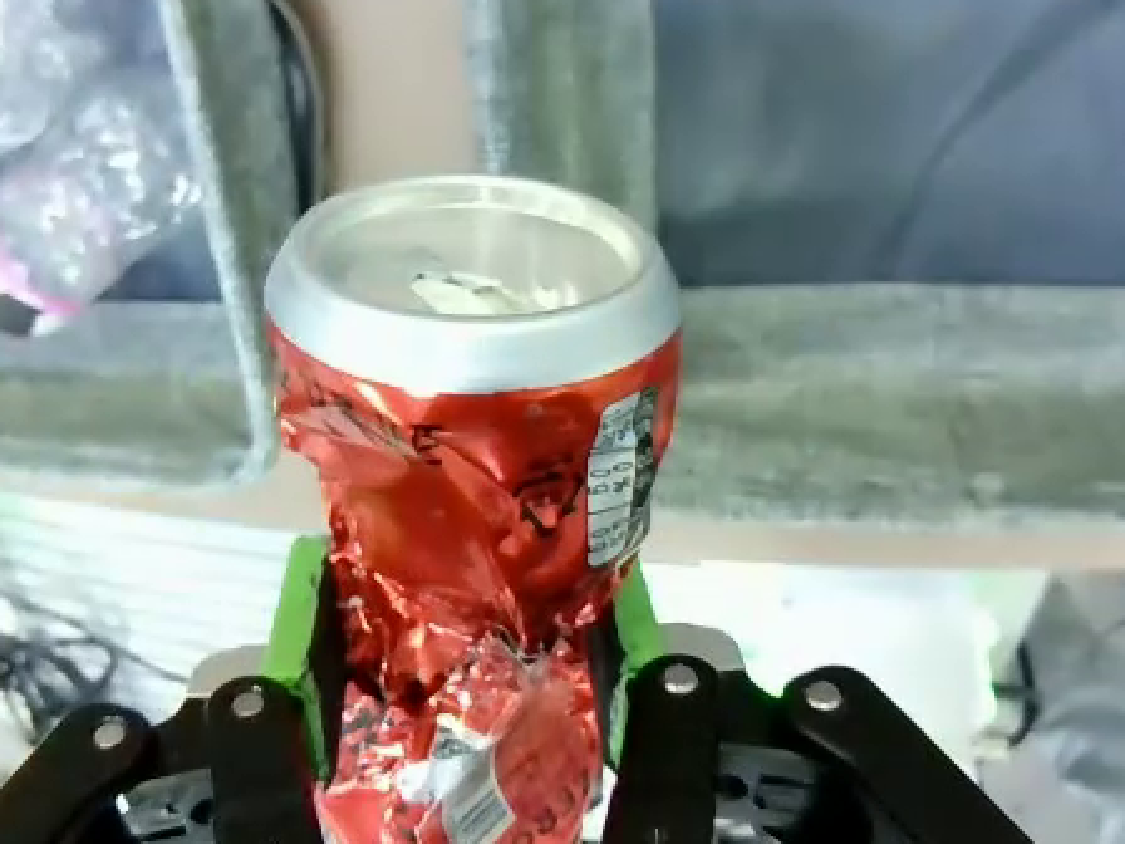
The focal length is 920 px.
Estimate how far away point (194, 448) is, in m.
0.32
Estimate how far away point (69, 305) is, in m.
0.32
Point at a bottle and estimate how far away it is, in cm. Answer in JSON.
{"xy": [104, 187], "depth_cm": 28.1}
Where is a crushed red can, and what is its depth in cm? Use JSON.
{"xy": [478, 327], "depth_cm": 9.8}
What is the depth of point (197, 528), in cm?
64.8
